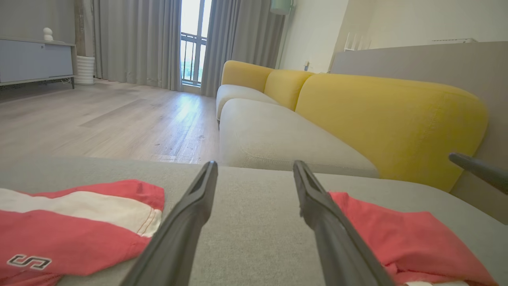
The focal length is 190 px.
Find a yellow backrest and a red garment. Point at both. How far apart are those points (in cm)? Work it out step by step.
Yellow backrest: pixel (408, 121), depth ≈ 68.9 cm
Red garment: pixel (422, 253), depth ≈ 20.3 cm
Difference in the image plane ≈ 43.8 cm
Depth difference = 68.9 - 20.3 = 48.6 cm
Straight-line distance = √(difference in the image plane² + depth difference²) = √(43.8² + 48.6²) = 65.4 cm
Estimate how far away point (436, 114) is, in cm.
62.6
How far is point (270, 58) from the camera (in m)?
3.512
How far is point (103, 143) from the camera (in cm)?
118.3
